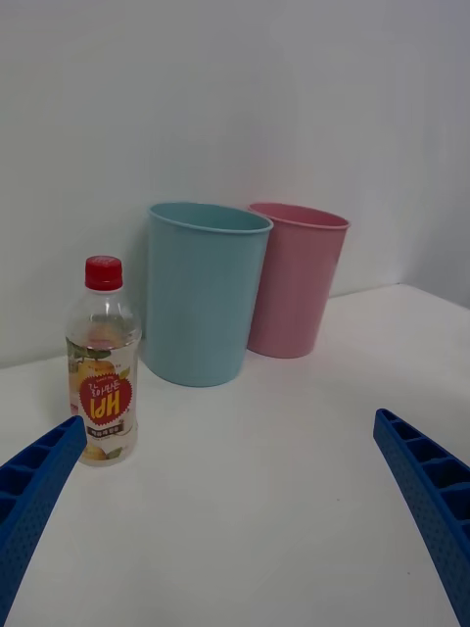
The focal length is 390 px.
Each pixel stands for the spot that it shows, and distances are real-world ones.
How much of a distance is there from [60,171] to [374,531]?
514mm

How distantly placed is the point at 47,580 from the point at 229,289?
0.331 metres

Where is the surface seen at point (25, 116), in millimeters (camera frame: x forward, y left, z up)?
(418, 228, 219)

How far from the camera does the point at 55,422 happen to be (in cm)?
43.7

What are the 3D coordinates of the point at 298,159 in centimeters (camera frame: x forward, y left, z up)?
(66.4, -11.2, 27.1)

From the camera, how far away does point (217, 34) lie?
498mm

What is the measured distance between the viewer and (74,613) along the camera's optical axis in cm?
26.5

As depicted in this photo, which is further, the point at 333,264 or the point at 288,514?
the point at 333,264

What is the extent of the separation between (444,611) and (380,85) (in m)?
0.778

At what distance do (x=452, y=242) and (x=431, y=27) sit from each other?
603 millimetres

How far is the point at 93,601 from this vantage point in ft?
0.898

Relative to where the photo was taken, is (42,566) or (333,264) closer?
(42,566)

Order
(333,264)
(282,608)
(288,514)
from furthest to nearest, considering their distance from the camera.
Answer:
1. (333,264)
2. (288,514)
3. (282,608)

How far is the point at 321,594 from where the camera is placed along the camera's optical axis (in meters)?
0.292

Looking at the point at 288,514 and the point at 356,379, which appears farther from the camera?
the point at 356,379

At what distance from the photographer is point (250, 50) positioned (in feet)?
1.744

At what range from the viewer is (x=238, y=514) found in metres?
0.353

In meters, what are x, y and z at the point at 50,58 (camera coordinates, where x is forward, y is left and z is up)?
(0.410, 0.197, 0.277)

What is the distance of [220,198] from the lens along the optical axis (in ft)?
1.985

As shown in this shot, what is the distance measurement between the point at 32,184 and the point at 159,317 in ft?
0.715

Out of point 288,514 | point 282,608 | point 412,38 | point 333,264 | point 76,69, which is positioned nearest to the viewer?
point 282,608

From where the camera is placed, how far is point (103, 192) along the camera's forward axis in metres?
0.499

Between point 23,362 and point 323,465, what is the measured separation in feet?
1.364
